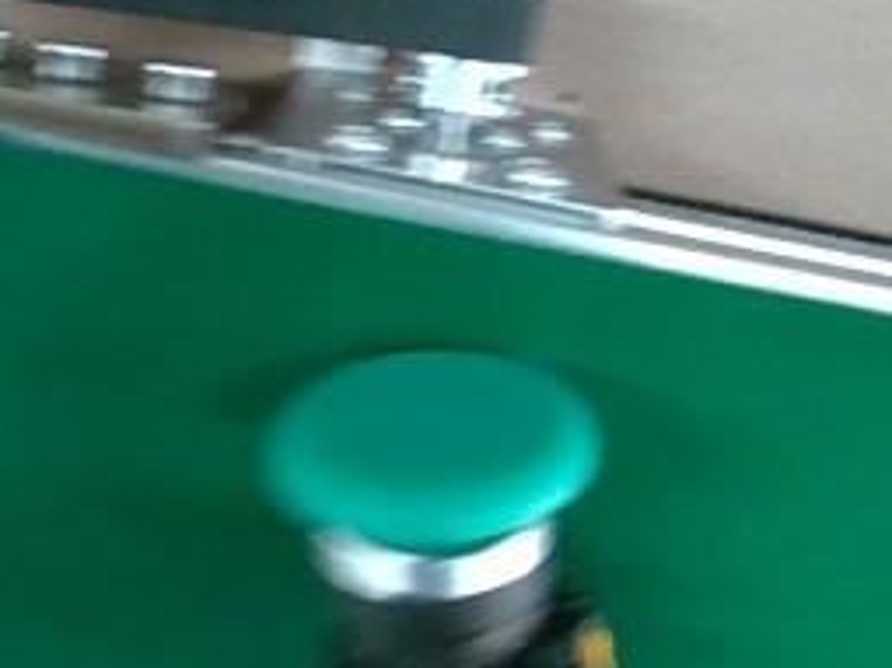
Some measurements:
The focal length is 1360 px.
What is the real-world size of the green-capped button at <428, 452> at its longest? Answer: About 4.5 cm.
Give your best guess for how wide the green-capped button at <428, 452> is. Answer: Approximately 2.7 cm.
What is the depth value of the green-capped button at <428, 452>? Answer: It's about 17.8 cm away.
